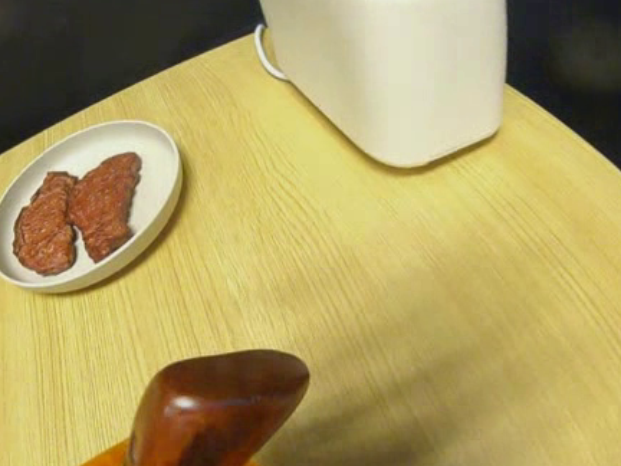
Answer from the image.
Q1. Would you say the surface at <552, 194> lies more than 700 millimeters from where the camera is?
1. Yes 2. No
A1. 2

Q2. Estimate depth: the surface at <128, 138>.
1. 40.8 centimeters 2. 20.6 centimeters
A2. 1

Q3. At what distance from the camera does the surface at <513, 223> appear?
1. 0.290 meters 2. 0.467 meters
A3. 1

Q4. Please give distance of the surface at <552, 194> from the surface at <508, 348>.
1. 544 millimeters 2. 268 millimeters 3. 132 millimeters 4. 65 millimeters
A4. 3

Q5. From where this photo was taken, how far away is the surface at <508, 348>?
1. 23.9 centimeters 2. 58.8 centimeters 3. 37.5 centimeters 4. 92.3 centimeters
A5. 1

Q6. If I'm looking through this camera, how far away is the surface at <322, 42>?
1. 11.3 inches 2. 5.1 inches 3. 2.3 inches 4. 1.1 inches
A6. 1

